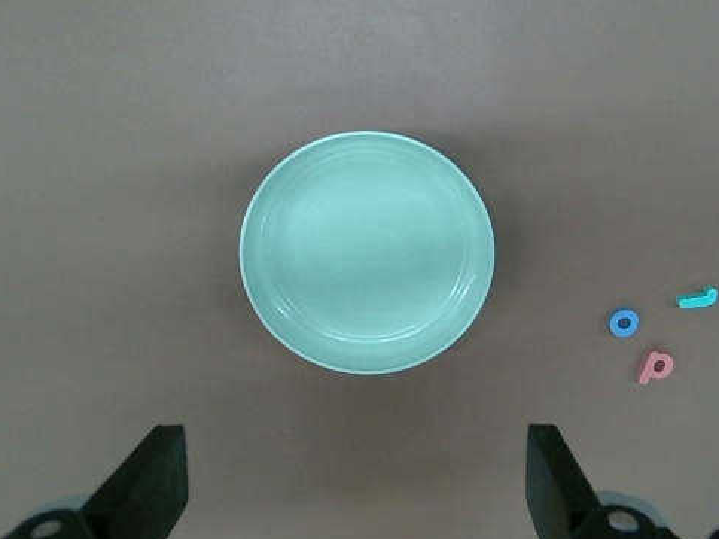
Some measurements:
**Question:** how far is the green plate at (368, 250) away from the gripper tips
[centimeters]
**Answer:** 30.7

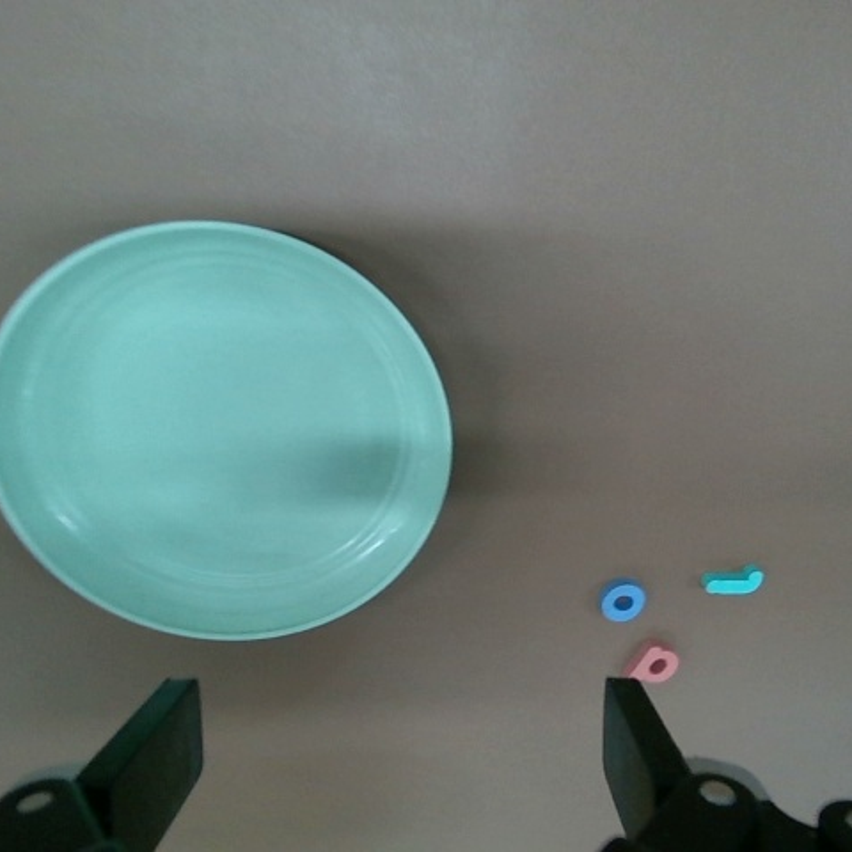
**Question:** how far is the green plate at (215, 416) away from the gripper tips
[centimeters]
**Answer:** 19.2

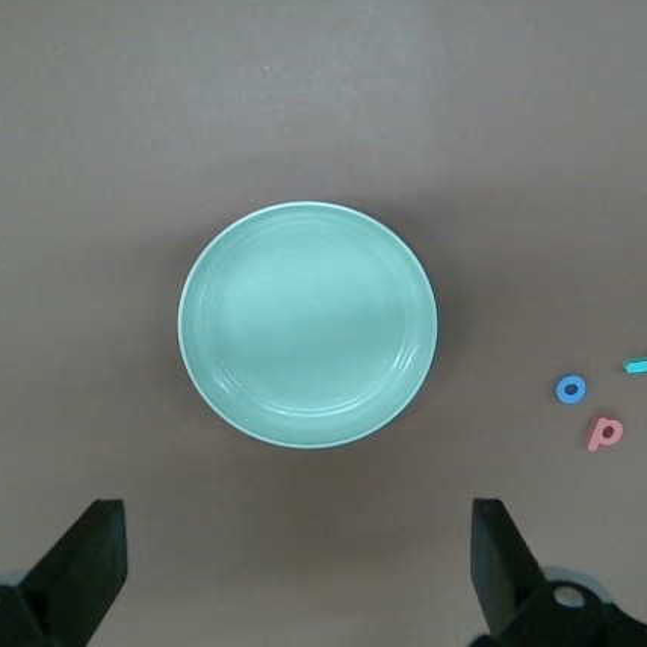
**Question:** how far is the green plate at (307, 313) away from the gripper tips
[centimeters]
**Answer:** 30.6

